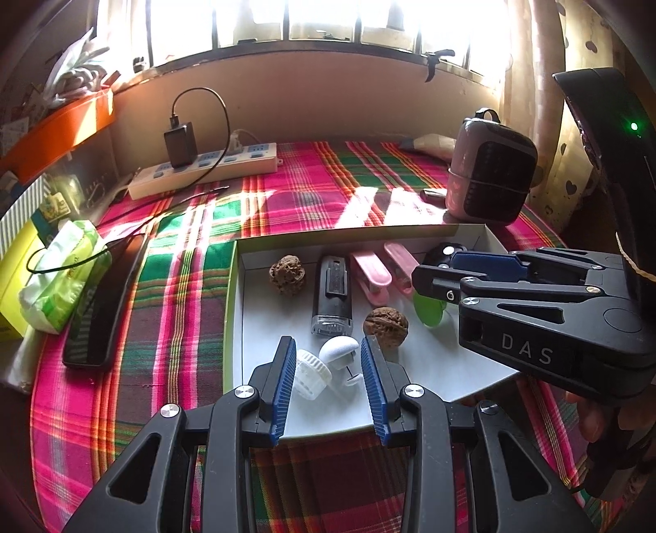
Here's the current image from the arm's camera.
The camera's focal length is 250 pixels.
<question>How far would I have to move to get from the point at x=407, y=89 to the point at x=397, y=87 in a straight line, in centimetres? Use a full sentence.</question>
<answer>The 3D distance between the point at x=407, y=89 and the point at x=397, y=87 comes to 2.3 cm.</answer>
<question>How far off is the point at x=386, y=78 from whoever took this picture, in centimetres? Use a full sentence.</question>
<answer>The distance from the camera to the point at x=386, y=78 is 39.1 cm.</answer>
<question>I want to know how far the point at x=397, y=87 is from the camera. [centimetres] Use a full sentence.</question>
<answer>The camera sees the point at x=397, y=87 at a depth of 40.6 cm.</answer>
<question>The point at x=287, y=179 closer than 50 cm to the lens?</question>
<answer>yes</answer>
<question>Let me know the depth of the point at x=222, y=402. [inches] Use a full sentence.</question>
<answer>The estimated depth of the point at x=222, y=402 from the camera is 2.8 in.</answer>
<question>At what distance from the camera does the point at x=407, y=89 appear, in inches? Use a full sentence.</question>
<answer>The camera is separated from the point at x=407, y=89 by 16.2 in.</answer>
